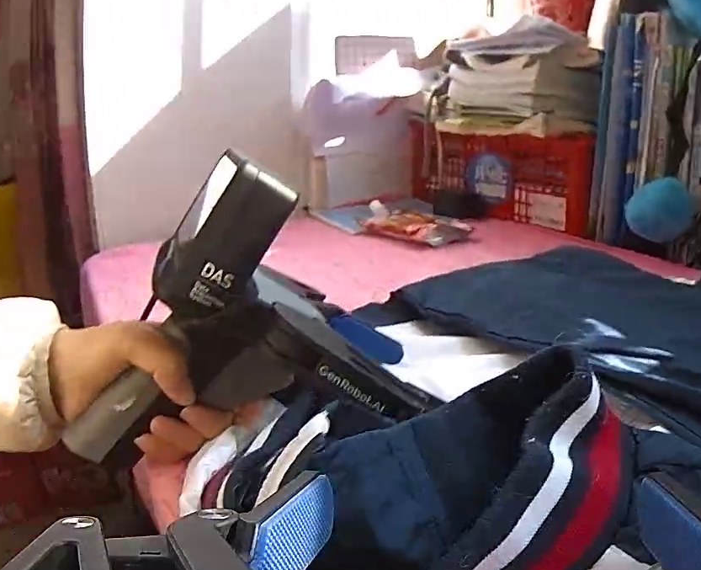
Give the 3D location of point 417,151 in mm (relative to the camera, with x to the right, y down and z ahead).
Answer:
(106, -221, 1028)

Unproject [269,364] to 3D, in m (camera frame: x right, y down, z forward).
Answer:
(-0.042, 0.040, 0.323)

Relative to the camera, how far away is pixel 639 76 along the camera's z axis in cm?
65.2

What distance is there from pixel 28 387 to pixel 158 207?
1.904 ft

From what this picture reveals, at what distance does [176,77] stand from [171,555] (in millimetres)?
858

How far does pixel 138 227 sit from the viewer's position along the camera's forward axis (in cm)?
87.1

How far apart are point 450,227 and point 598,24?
0.314 metres

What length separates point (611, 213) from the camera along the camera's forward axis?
28.29 inches

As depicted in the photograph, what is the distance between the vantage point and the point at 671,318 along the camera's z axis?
0.427m

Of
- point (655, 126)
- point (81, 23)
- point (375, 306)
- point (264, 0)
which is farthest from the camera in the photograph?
point (264, 0)

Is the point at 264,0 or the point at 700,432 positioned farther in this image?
the point at 264,0

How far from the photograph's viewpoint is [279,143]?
94.0cm

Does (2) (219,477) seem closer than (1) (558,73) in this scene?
Yes

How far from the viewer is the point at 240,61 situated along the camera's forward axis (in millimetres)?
876

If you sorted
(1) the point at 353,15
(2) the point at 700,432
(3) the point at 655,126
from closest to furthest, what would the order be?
1. (2) the point at 700,432
2. (3) the point at 655,126
3. (1) the point at 353,15

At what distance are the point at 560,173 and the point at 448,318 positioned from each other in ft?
1.289

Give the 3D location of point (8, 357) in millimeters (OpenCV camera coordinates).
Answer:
(-202, 37, 328)

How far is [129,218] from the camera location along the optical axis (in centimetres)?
86.2

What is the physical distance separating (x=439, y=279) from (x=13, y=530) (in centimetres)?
124.4

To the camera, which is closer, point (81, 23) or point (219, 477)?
point (219, 477)

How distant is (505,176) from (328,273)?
0.331 meters

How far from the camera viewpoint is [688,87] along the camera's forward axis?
24.30 inches

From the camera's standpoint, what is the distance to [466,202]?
0.895 meters
